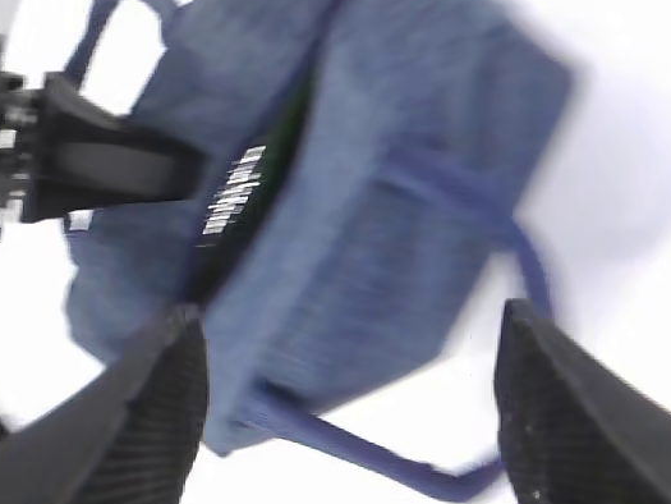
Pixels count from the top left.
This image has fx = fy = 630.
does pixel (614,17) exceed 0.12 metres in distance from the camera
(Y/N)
Y.
